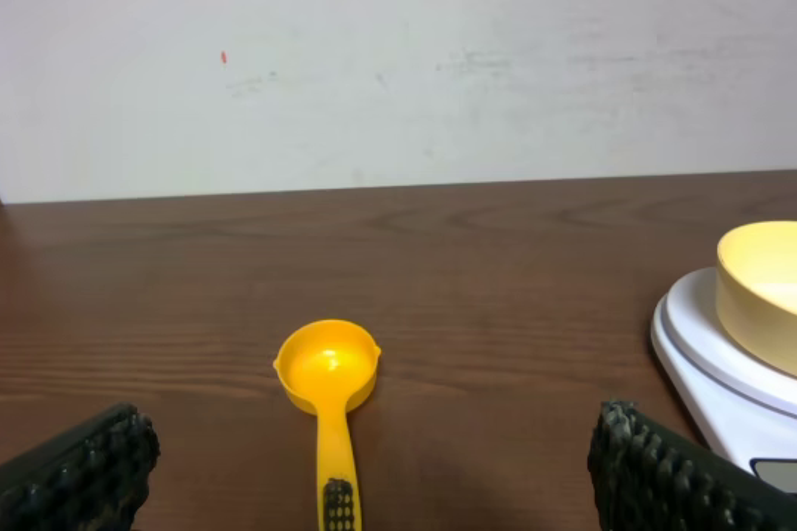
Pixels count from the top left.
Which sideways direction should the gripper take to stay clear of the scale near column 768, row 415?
left
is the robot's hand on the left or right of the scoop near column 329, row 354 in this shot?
right
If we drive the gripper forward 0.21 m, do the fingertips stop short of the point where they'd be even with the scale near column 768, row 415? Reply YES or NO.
NO
